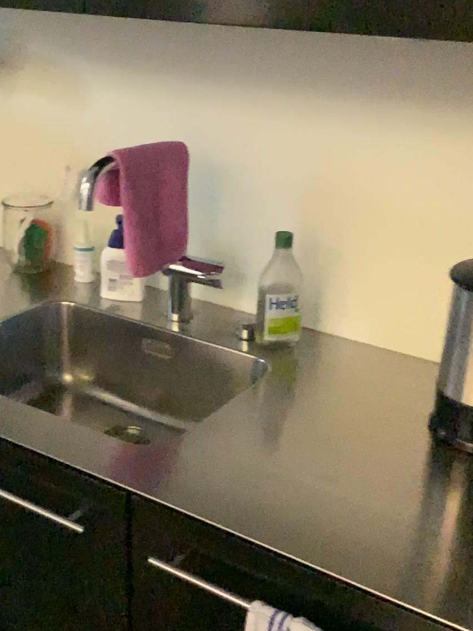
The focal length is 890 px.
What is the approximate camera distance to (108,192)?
1432 millimetres

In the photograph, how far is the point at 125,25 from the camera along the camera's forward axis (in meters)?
1.63

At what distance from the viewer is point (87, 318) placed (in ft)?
5.56

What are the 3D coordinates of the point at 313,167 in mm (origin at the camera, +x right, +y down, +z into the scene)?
(131, -252, 1519)

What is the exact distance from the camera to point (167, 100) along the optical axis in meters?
1.64

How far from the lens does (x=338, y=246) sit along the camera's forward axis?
1.54m

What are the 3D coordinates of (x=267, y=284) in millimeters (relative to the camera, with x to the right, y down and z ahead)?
(53, -52, 1519)

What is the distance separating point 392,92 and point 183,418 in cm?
65

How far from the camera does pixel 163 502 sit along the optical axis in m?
1.09

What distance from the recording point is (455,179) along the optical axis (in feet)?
4.58

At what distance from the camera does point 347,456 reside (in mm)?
1213

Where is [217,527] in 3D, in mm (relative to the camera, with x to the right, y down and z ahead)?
(-23, 250, 1054)

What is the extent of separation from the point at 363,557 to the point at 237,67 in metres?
0.89

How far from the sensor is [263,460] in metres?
1.19
